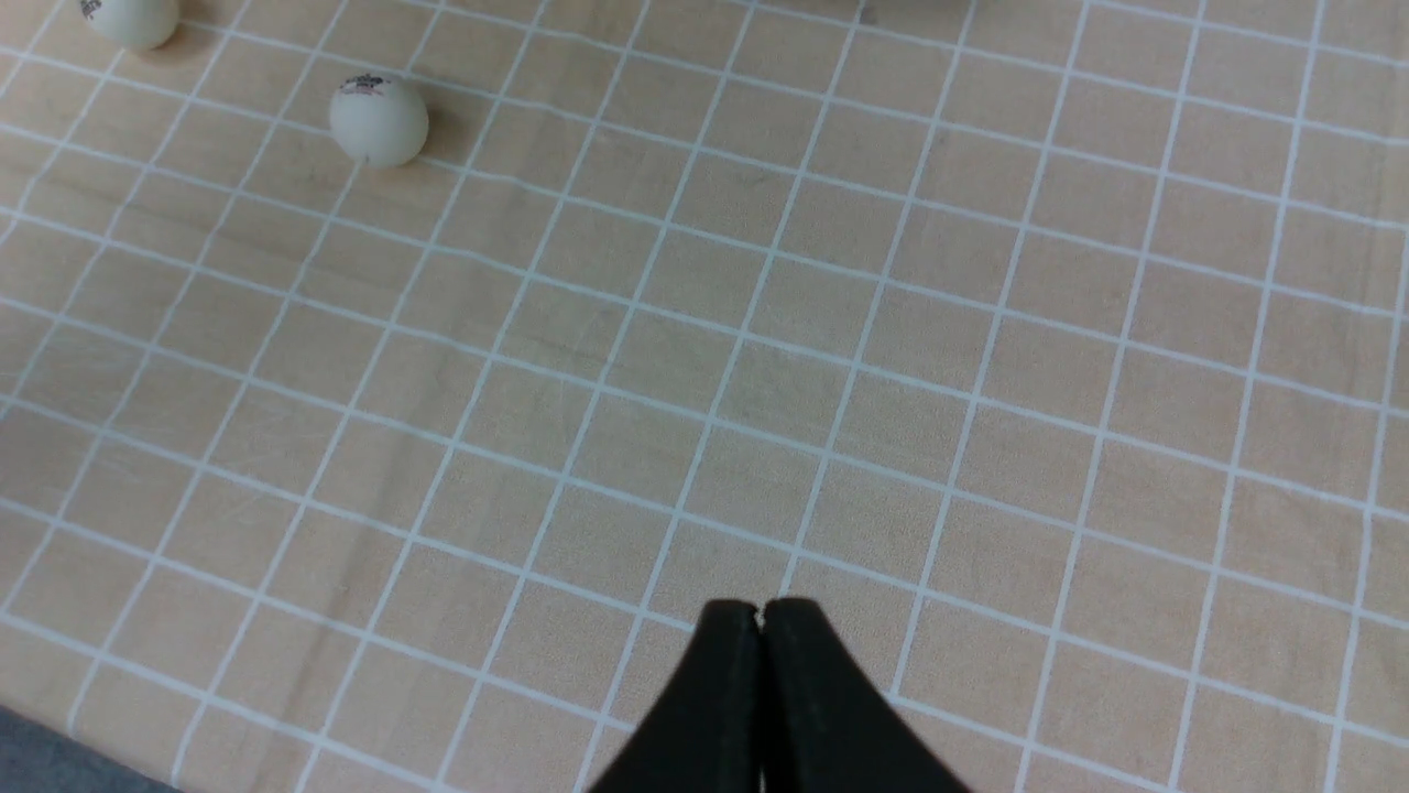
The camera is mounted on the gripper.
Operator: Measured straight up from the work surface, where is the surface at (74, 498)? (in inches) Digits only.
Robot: 0.0
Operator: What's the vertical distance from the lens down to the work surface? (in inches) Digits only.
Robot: 14.7
